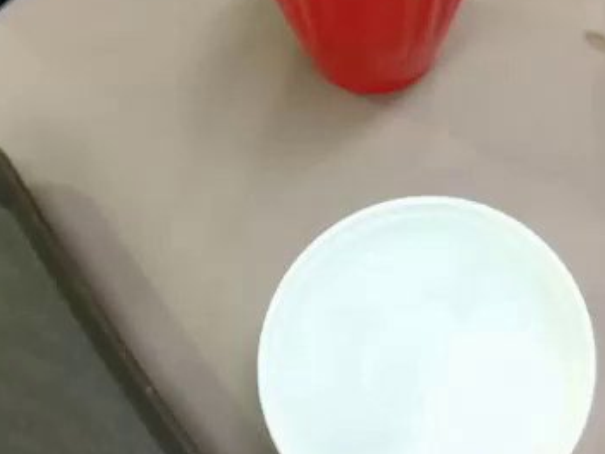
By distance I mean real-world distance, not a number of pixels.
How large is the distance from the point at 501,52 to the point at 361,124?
0.276 feet

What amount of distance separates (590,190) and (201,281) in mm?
182

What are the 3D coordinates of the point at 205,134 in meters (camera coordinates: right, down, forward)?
(-0.043, -0.041, 0.274)

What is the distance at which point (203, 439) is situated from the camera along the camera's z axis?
235mm

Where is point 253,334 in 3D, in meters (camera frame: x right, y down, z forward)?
(-0.019, 0.043, 0.248)

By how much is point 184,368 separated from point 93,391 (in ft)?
0.13

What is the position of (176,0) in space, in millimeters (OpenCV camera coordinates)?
(-62, -115, 297)

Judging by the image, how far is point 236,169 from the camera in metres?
0.27

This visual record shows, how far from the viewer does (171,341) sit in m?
0.25

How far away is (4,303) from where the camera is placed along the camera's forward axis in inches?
9.77

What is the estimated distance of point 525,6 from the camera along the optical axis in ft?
0.99

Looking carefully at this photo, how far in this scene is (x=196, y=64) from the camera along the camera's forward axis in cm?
28.6

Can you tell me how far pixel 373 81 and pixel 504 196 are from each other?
0.08 meters

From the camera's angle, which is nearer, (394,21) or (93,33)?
(394,21)

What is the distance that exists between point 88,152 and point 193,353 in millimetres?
104

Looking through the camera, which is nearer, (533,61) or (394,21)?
(394,21)

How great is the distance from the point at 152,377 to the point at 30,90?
0.15m

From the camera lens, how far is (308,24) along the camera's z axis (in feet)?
0.74

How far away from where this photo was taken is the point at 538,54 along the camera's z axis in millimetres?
293

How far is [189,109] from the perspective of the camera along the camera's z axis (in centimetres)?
27.8

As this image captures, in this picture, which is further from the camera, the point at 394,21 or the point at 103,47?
the point at 103,47
